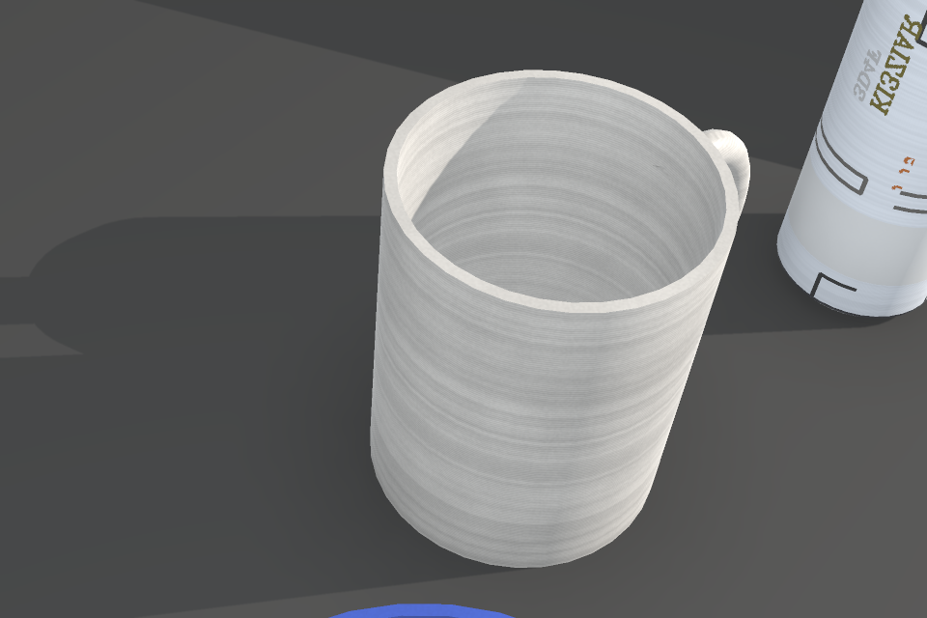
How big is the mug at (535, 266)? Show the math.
Real size ~ 13.0 cm
Endpoints: (443, 547), (598, 78)
Size in the image = sqrt((598 - 443)**2 + (547 - 78)**2) = 494 px
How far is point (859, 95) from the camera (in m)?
0.373
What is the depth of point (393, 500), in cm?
35.9
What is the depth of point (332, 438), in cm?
37.5
